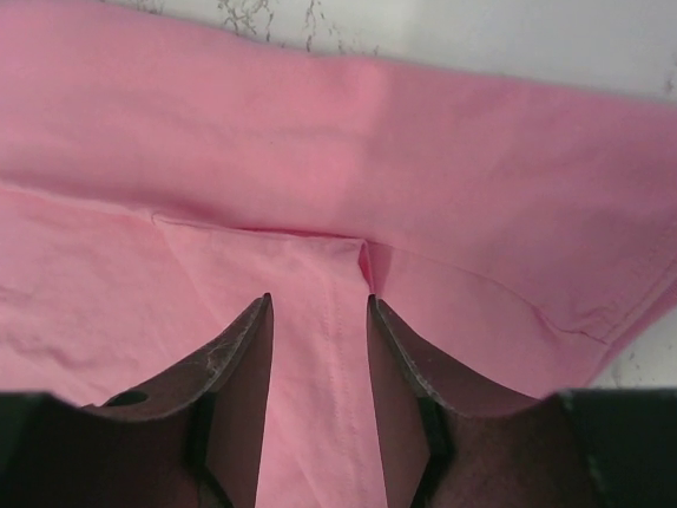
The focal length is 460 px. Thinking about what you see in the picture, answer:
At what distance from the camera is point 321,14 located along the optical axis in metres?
0.201

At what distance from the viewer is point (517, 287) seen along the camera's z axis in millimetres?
187

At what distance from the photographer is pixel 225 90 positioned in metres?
0.223

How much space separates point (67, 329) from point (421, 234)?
9.21 inches

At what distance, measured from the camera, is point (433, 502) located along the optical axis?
6.7 cm

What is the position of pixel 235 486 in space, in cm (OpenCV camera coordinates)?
(-2.0, 4.4, 8.8)

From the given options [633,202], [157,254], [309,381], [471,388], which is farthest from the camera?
[157,254]

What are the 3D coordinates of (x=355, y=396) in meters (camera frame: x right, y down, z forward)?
(0.008, 0.068, 0.221)

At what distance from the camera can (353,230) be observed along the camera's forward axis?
210 mm

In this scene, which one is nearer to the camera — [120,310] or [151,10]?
[151,10]

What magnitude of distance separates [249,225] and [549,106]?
0.142 meters

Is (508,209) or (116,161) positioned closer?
(508,209)

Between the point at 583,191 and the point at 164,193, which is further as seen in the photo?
the point at 164,193

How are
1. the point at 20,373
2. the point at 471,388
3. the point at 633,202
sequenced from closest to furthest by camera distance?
the point at 471,388, the point at 633,202, the point at 20,373

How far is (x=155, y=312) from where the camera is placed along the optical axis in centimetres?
26.0

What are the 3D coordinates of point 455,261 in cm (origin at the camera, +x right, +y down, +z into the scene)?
(4.9, 0.3, 19.5)

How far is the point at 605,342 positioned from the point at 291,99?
0.165 metres

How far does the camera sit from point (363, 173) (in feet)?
0.669

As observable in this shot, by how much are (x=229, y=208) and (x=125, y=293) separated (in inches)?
3.55

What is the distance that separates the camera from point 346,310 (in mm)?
216

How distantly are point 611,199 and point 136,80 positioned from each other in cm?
23.3

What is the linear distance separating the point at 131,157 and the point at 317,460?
0.622 ft

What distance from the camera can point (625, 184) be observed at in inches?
6.65
